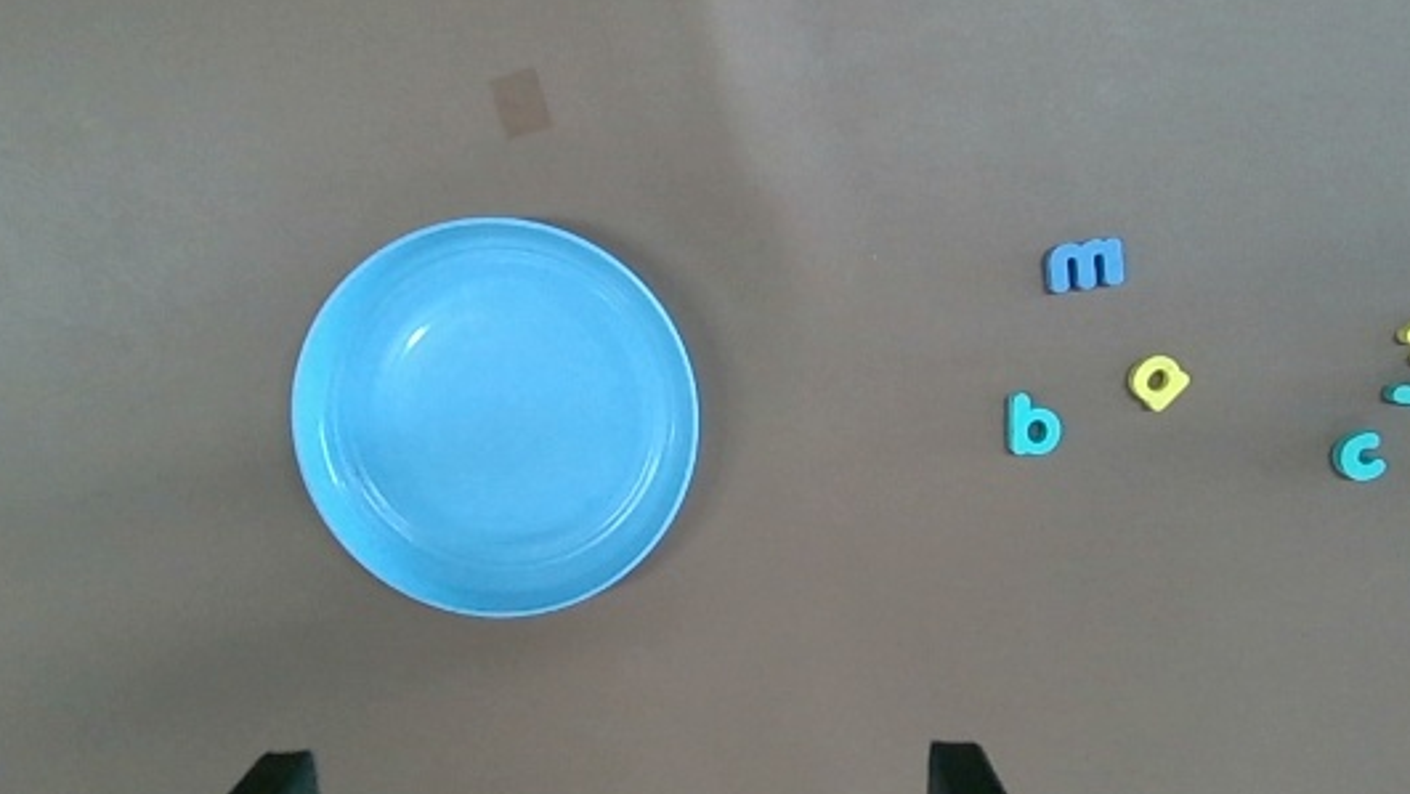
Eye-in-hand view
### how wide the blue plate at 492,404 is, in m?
Best guess: 0.196 meters.

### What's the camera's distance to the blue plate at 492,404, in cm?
Approximately 51.8 centimeters.

